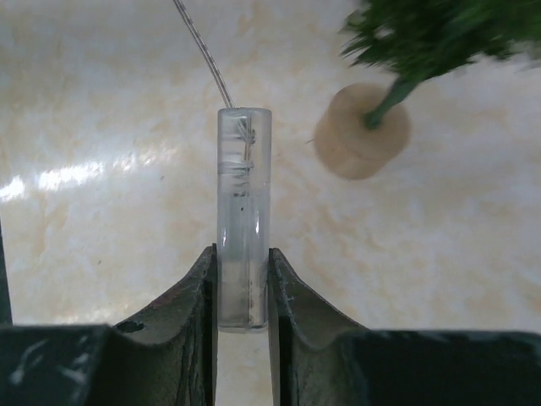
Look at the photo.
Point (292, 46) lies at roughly 0.381 m from the camera.
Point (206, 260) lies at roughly 0.124 m from the camera.
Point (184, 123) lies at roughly 0.338 m from the camera.
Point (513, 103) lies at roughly 0.409 m from the camera.
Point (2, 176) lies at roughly 0.298 m from the camera.
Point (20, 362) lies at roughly 0.031 m from the camera.
